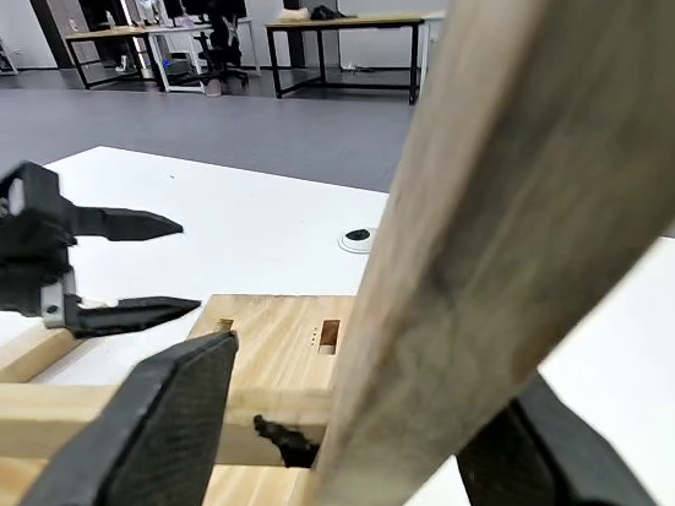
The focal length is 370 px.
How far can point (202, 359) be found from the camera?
0.077m

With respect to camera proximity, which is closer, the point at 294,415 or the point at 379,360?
the point at 379,360

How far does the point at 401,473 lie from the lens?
67 mm

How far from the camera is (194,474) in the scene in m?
0.069

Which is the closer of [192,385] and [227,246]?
[192,385]

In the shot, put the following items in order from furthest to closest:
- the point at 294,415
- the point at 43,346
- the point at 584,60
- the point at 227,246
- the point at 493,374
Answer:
the point at 227,246 → the point at 43,346 → the point at 294,415 → the point at 493,374 → the point at 584,60

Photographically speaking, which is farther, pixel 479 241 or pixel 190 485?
pixel 190 485

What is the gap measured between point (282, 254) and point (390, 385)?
386 millimetres

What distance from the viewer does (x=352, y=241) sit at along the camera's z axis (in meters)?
0.444

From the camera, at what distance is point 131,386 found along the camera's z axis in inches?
2.54

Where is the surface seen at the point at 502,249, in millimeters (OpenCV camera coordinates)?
(19, 0, 43)

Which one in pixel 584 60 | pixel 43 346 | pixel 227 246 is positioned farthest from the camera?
pixel 227 246

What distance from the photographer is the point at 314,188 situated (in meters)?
0.577

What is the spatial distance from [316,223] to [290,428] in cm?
40.5

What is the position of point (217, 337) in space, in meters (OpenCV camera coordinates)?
(-0.029, 0.020, 0.088)

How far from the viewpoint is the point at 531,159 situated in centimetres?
3.8

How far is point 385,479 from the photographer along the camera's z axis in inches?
2.74

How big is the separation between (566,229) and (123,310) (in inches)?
10.76

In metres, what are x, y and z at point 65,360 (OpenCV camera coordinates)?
(-0.237, 0.094, 0.321)

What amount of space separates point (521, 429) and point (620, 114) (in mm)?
47

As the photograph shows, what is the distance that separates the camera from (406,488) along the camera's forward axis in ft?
0.231

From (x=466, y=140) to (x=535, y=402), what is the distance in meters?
0.046
